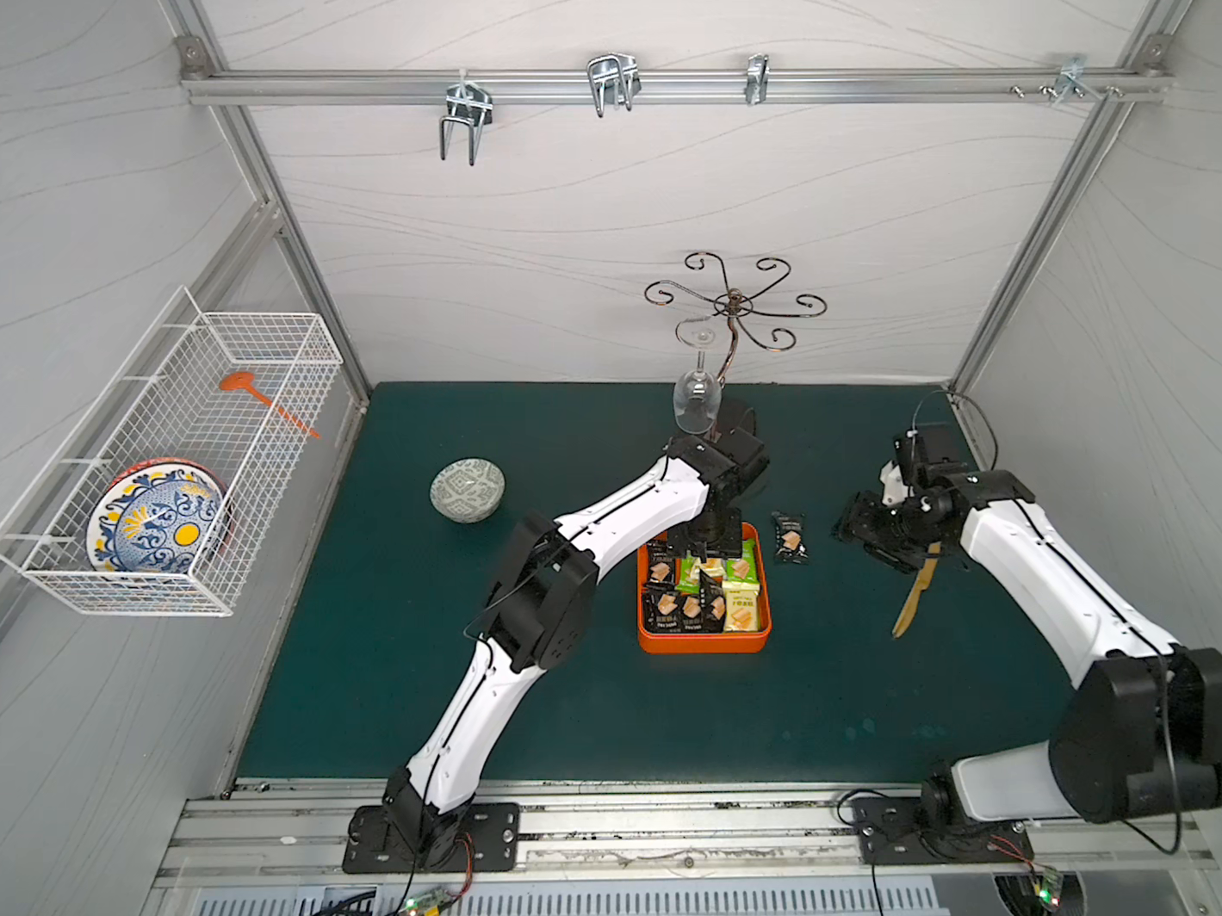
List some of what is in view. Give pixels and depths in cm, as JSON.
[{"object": "colourful patterned plate", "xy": [188, 526], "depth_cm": 63.7}, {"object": "black cookie packet", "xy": [705, 609], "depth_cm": 90.3}, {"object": "aluminium base rail", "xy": [575, 835], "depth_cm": 76.2}, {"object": "orange spatula", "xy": [241, 381], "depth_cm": 79.2}, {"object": "clear wine glass", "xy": [695, 401], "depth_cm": 91.4}, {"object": "white wire basket", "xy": [191, 462], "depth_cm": 61.2}]
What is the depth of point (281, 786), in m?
0.813
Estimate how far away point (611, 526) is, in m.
0.615
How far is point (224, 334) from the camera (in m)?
0.789
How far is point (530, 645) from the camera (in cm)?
57.9
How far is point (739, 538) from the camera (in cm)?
85.2
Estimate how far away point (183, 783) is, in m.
0.776
